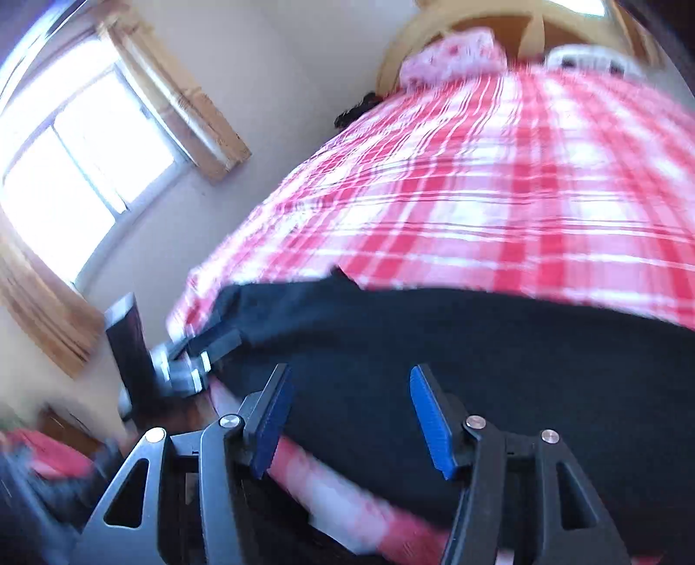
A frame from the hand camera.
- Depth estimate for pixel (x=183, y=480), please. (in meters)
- The camera is 0.055 meters from pixel (x=183, y=480).
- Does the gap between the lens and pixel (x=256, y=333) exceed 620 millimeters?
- No
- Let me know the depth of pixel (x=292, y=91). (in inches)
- I'd estimate 58.9 inches.
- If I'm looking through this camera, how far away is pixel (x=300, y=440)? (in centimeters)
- Around 19.7 centimeters.
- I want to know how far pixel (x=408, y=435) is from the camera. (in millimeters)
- Somewhere near 154 millimeters.
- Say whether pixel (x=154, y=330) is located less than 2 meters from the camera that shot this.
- Yes
